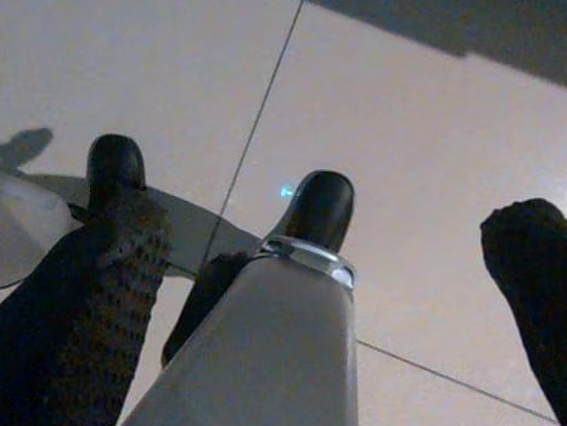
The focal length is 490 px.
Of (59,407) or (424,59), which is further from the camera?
(424,59)

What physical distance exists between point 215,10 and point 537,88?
0.403 meters

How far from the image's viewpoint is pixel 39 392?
5.9cm

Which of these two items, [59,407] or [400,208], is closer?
[59,407]

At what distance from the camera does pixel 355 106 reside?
1.906ft

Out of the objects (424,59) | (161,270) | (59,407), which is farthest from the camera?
(424,59)

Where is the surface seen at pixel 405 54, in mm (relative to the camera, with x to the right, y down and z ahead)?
(148, -192, 566)

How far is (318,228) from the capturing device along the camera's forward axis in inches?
22.17

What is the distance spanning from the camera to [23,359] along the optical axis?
6.2 centimetres

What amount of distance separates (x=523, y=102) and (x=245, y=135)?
0.340 m

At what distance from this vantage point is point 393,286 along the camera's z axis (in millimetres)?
599

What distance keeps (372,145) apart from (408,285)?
178 millimetres

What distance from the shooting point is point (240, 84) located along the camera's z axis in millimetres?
595

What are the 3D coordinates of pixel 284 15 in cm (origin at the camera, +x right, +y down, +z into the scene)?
(0.1, -24.4, 57.9)

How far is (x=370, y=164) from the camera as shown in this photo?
0.586 metres

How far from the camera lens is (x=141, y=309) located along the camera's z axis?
8.9 centimetres

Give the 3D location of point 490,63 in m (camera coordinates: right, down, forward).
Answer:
(0.248, -0.178, 0.556)

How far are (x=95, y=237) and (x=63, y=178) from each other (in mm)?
608

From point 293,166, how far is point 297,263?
0.263 metres

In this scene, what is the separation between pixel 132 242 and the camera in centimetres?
8.2

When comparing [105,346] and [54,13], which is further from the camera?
[54,13]

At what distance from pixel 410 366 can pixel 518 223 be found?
0.561 m

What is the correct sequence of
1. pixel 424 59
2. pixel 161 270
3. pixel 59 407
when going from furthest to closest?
pixel 424 59 → pixel 161 270 → pixel 59 407
